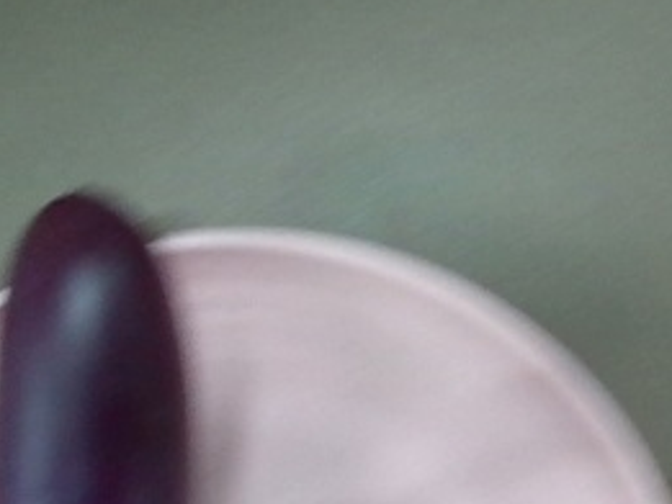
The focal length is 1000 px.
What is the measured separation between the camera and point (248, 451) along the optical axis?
0.231 metres

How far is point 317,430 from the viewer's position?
0.759ft

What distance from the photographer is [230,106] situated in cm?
24.1

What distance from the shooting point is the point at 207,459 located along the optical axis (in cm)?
23.1

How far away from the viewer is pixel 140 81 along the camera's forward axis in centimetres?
24.1

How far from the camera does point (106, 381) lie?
0.601 ft

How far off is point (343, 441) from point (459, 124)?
0.264 ft

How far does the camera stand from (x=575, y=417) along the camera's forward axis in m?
0.214

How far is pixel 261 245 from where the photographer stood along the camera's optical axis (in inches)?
8.82

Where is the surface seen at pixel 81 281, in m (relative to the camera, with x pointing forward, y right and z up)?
(0.185, -0.046, -0.005)

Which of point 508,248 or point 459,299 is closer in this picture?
point 459,299

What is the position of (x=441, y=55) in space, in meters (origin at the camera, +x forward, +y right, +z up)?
(0.242, 0.026, 0.048)

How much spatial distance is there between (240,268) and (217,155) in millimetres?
31

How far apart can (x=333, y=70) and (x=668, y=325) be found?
0.336 ft

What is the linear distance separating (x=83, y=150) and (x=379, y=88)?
71 millimetres

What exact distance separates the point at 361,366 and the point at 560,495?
0.177 ft

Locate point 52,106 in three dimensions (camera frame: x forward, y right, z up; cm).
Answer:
(24.0, -6.6, 3.4)

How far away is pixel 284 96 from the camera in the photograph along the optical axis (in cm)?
24.1

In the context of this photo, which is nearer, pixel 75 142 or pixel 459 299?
pixel 459 299

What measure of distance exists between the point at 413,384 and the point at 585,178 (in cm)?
6.6
